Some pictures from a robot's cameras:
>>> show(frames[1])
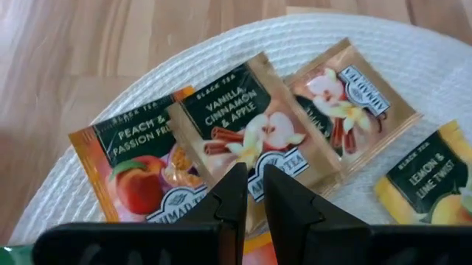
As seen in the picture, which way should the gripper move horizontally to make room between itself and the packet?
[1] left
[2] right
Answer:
1
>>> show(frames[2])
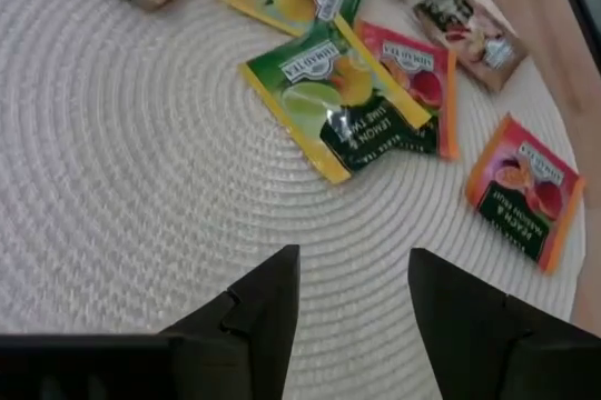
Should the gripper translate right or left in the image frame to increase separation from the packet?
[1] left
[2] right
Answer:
1
